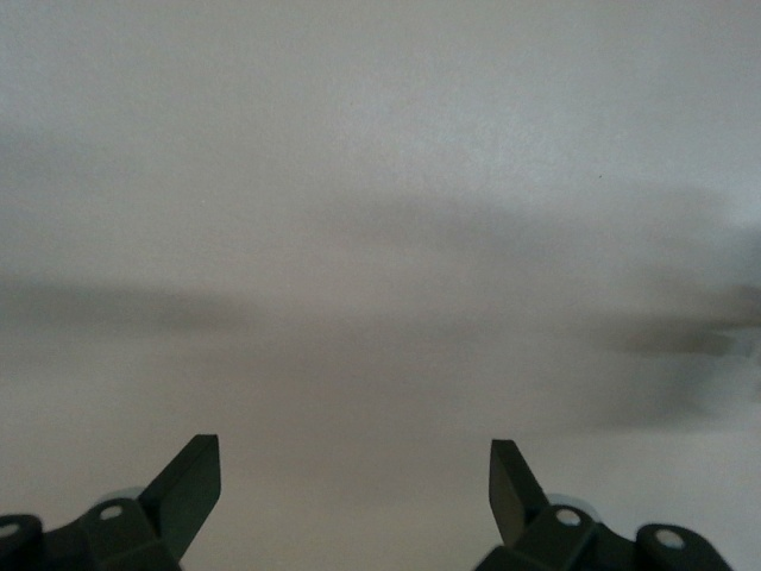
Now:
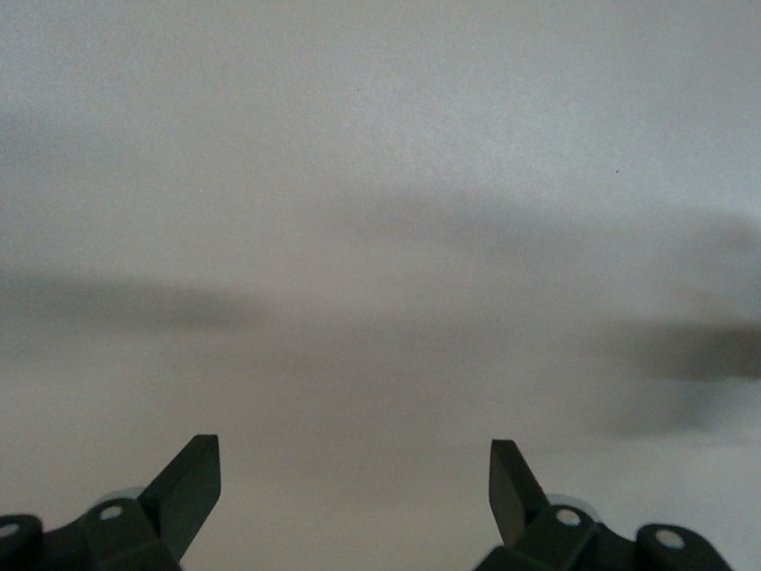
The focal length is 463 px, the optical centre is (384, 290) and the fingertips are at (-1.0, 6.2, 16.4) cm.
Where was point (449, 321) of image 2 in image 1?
[443, 322]
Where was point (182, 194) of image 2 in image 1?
[185, 205]
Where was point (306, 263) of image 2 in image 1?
[304, 269]
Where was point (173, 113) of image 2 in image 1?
[175, 129]
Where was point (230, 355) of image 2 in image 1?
[229, 357]
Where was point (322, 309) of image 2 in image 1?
[320, 313]
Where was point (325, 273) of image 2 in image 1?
[322, 278]
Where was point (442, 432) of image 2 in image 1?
[440, 430]
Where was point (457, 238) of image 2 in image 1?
[448, 243]
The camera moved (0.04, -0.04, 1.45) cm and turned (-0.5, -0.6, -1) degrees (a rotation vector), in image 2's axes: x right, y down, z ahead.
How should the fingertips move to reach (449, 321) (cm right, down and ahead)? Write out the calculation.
Same point in image 1: (443, 322)
Lens distortion: small
Corrected for the turn = (443, 322) rotated by (0.5, 0.6, 1) degrees = (447, 319)
Parallax in x = 447 - 449 = -2 px, too small to triangulate
Estimated depth ≈ 36.0 cm
Right of the camera = (x - centre x) × depth / focal length = (449 - 384) × 36.0 / 463 = 5.1 cm
Down from the camera = (y - centre y) × depth / focal length = (321 - 290) × 36.0 / 463 = 2.4 cm
From the fingertips = (right, down, depth) - fingertips = (5.1, 2.4, 36.0) - (-1.0, 6.2, 16.4) = (6.1, -3.8, 19.6) cm
Between the fingers? no
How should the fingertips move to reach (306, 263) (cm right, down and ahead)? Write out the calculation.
Same point in image 1: (304, 269)
Lens distortion: small
Corrected for the turn = (304, 269) rotated by (0.5, 0.6, 1) degrees = (309, 264)
Parallax in x = 309 - 306 = 3 px, too small to triangulate
Estimated depth ≈ 31.4 cm
Right of the camera = (x - centre x) × depth / focal length = (306 - 384) × 31.4 / 463 = -5.3 cm
Down from the camera = (y - centre y) × depth / focal length = (263 - 290) × 31.4 / 463 = -1.8 cm
From the fingertips = (right, down, depth) - fingertips = (-5.3, -1.8, 31.4) - (-1.0, 6.2, 16.4) = (-4.3, -8.0, 15.0) cm
Between the fingers? no
